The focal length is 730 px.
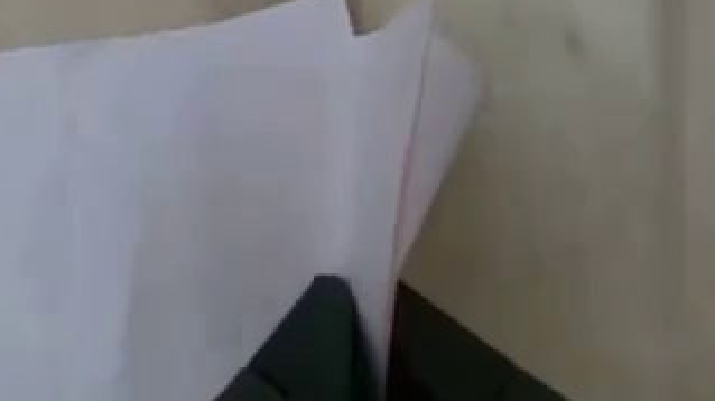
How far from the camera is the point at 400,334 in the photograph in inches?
3.31

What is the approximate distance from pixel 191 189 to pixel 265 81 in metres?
0.021

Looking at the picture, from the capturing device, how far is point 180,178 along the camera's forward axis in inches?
4.62

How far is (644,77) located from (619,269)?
2.9 cm

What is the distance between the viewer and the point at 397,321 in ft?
0.288

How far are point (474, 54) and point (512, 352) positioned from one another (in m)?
0.046

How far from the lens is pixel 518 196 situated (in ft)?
0.373

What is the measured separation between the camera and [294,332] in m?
0.083

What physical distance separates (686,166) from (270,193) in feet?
0.205

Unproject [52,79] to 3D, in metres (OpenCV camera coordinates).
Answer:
(-0.052, -0.021, 0.118)

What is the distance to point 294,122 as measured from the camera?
0.116 meters

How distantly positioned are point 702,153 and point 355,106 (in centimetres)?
5.1

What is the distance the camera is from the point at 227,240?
118 millimetres

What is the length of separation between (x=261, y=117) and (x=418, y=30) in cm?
2.8

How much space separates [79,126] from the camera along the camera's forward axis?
0.387 feet

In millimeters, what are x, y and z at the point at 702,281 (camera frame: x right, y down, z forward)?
(50, 12, 112)

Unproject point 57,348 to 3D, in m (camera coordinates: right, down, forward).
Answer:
(-0.052, 0.026, 0.121)

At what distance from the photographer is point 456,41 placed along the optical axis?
0.113 m
